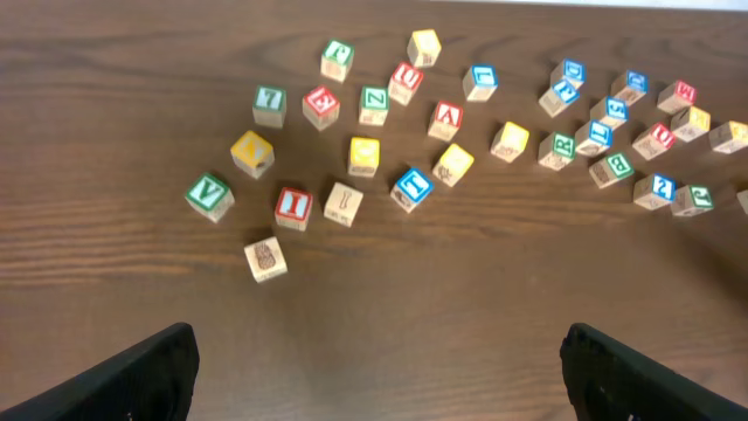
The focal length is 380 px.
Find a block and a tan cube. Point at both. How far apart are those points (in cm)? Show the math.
Block: at (456, 161), depth ≈ 41.5 cm
Tan cube: at (263, 253), depth ≈ 34.5 cm
Gap across the image ≈ 21.0 cm
Depth gap = 41.5 - 34.5 = 7.0 cm
Total distance = √(gap across the image² + depth gap²) = √(21.0² + 7.0²) = 22.1 cm
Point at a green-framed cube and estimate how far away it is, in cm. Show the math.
Location: (208, 197)
Opposite edges: (195, 183), (225, 210)
Size in the image = √((225 - 195)² + (210 - 183)²) = 40 px
Actual size ≈ 3.7 cm
Depth = focal length × actual size / size in the image = 380 × 3.7 / 40 = 35.1 cm
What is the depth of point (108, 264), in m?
0.346
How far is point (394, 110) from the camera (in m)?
0.459
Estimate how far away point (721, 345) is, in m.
0.434
